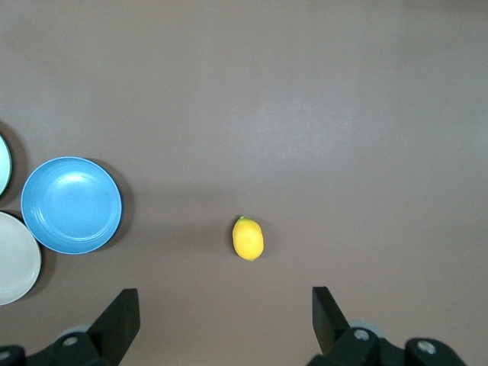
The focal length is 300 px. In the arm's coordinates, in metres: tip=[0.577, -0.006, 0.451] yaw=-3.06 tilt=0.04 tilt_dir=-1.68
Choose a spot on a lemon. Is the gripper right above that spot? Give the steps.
Lemon: pixel (248, 238)
Where the gripper would land: (237, 195)
Error right in the image ~ 0.021 m
Error up in the image ~ -0.077 m
Image right, in the arm's axes = (cos(yaw), sin(yaw)) = (cos(-3.06), sin(-3.06)) = (-0.997, -0.082)
Image up, in the arm's axes = (-sin(yaw), cos(yaw)) = (0.082, -0.997)
Move = error right * image right + error up * image up = 0.021 * (-0.997, -0.082) + (-0.077) * (0.082, -0.997) = (-0.027, 0.075) m
Target = tip + move = (0.577, -0.006) + (-0.027, 0.075) = (0.550, 0.069) m
Distance to move = sqrt((-0.027)**2 + 0.075**2) = 0.080 m
Lined up (within 0.02 m)? 0.080 >= 0.02, so no
